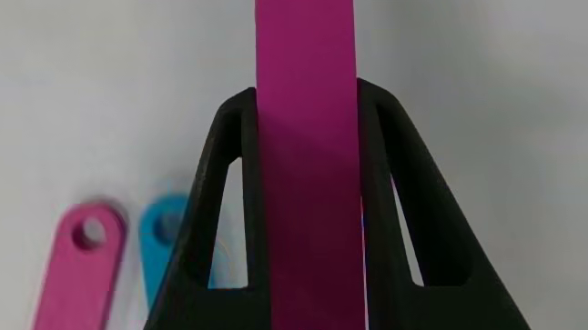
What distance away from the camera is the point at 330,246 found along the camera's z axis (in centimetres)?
12.3

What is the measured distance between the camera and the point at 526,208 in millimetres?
174

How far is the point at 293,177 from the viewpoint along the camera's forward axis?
12.1 cm

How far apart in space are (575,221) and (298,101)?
0.10 meters

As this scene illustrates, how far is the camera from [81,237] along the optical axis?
16.3cm

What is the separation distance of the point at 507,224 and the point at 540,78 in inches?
1.73

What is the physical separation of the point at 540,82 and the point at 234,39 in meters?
0.09

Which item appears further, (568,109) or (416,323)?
(568,109)

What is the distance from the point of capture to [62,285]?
159 mm

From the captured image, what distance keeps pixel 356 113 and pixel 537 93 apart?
0.267 ft

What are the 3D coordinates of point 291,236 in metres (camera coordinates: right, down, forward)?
(-0.001, 0.015, 0.122)

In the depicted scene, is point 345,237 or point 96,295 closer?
point 345,237

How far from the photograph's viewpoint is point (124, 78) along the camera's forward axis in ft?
0.56

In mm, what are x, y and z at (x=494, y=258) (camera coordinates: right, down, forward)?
(56, 26, 173)

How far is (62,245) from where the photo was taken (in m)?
0.16

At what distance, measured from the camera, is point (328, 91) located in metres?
0.12

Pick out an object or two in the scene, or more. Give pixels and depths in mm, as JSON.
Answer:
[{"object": "pink strip", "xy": [305, 24], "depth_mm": 119}]

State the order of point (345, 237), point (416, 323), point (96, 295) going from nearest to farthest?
point (416, 323) < point (345, 237) < point (96, 295)
